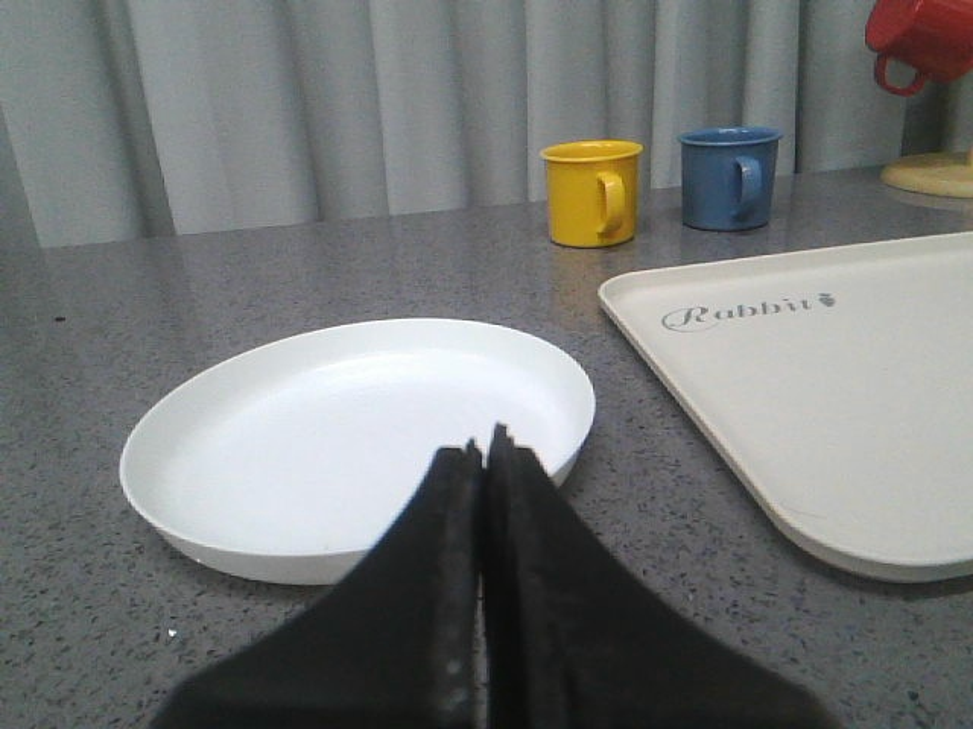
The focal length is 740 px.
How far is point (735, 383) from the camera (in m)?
0.34
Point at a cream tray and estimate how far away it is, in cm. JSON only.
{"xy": [852, 412], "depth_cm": 30.6}
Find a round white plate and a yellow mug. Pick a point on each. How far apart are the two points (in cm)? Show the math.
Round white plate: pixel (275, 457), depth ~ 31.3 cm
Yellow mug: pixel (593, 192), depth ~ 54.4 cm
Gap in the image plane ~ 22.7 cm
Depth gap = 54.4 - 31.3 = 23.1 cm
Straight-line distance = sqrt(gap in the image plane**2 + depth gap**2) = sqrt(22.7**2 + 23.1**2) = 32.4 cm
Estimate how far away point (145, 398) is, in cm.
38.1
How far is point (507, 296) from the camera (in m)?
0.48
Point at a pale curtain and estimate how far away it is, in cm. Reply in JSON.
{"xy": [336, 107], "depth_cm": 69.3}
